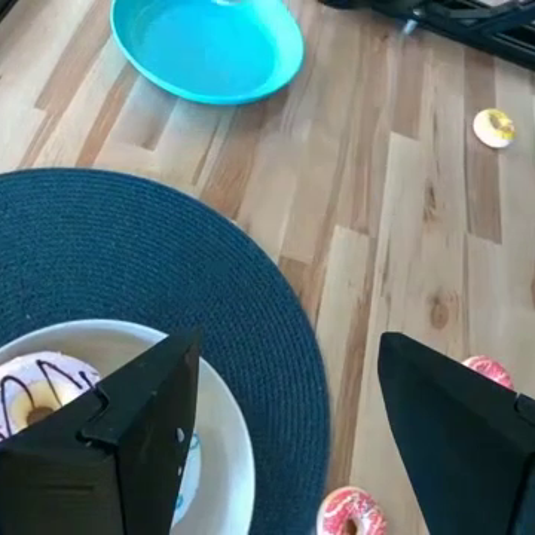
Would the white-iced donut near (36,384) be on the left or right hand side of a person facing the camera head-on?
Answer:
Right
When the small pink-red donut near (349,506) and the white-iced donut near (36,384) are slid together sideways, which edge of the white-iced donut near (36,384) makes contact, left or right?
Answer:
Right
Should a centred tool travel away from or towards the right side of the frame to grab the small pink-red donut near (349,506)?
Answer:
Towards
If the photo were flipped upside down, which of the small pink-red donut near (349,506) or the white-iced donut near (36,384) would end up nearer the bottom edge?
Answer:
The white-iced donut
